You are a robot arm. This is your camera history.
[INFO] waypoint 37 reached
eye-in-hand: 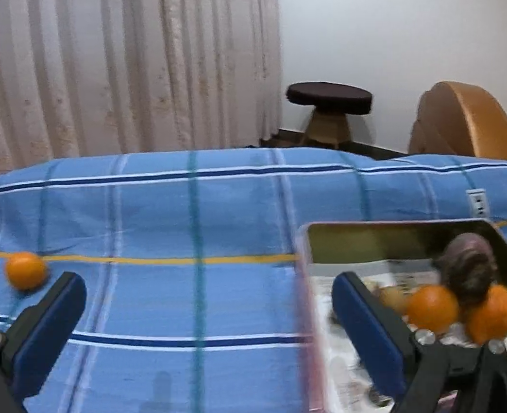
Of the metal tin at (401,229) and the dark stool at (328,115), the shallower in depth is the metal tin.
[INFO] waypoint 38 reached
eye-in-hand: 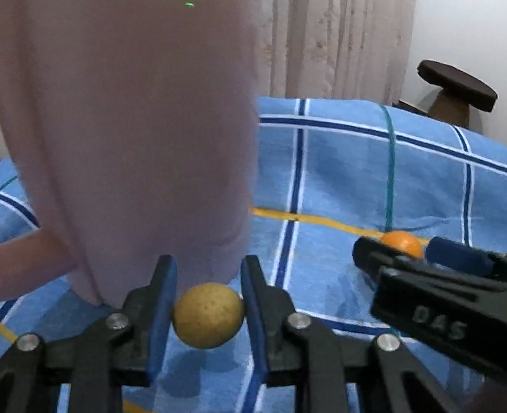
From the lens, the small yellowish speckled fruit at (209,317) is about 3.9 in away.
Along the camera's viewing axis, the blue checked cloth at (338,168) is 8.8 in out.
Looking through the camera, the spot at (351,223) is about 8.5 in away.
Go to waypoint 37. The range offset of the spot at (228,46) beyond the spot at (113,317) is 57.4 in.
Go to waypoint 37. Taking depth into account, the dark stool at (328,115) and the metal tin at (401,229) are 71.4 in apart.
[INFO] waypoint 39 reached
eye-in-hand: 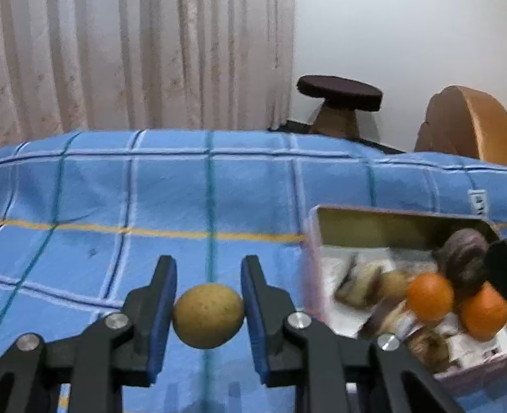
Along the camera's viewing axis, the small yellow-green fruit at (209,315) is 3.8 in out.
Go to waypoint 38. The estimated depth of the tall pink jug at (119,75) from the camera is 3.0 in.
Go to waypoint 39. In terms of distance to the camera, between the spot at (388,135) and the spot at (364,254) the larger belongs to the spot at (388,135).
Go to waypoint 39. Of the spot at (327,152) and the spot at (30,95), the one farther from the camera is the spot at (30,95).
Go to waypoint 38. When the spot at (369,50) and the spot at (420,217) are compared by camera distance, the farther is the spot at (369,50).
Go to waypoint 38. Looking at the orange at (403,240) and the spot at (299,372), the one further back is the orange at (403,240).
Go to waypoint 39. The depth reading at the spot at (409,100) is 81.1 in.
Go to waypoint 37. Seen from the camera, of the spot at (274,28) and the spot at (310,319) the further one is the spot at (274,28).
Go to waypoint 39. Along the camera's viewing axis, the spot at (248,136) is 11.5 in out.
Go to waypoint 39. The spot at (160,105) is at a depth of 47.5 in.
